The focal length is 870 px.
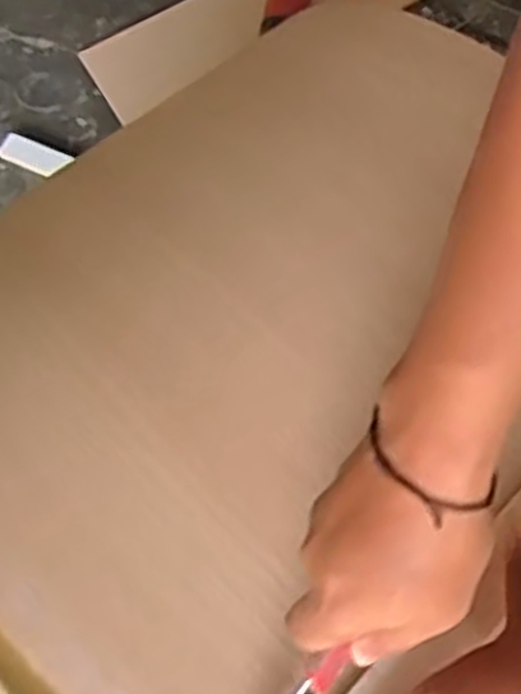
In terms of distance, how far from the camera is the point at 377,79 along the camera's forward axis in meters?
0.593

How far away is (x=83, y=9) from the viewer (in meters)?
1.433

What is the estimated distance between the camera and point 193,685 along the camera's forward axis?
1.487 feet

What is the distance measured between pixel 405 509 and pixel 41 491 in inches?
8.43

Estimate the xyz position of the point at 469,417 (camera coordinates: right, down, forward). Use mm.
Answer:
(77, 26, 313)

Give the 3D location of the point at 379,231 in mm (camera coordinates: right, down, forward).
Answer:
(76, -72, 534)

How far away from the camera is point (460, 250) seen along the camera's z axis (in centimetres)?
29.9

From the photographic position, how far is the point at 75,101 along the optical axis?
1.420 meters

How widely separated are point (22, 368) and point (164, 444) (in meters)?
0.091

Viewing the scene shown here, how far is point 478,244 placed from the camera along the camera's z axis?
293 millimetres

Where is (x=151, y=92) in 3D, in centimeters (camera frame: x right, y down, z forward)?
(-16.9, -41.1, 141.4)

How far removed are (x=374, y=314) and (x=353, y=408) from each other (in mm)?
60

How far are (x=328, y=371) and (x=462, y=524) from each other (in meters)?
0.174

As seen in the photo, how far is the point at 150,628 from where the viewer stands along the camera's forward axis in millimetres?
463

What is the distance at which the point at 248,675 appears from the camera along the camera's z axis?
1.470 ft

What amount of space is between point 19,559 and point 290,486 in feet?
0.455

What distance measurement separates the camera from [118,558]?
0.468 m
